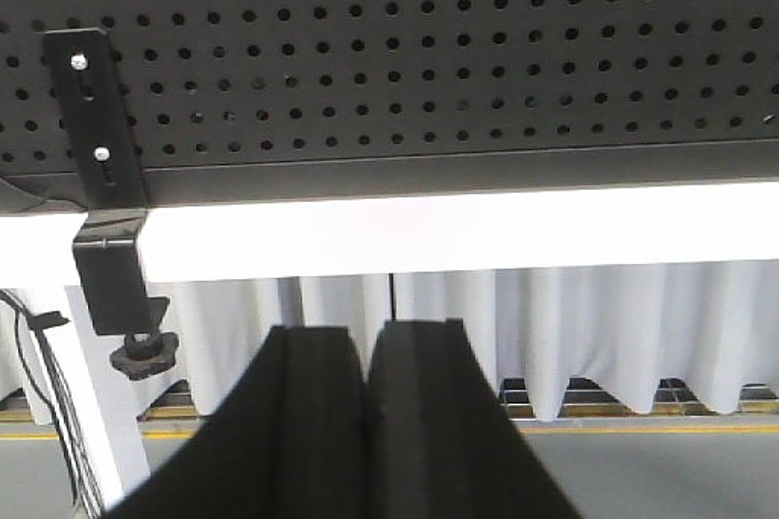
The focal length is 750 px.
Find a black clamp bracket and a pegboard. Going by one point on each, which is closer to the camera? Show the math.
Black clamp bracket: at (123, 308), depth ≈ 37.4 cm
Pegboard: at (325, 11), depth ≈ 33.9 cm
Comparison: 33.9 < 37.4
Closer to the camera: pegboard
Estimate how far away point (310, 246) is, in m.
0.368
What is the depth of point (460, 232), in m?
0.368
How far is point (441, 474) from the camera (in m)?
0.078
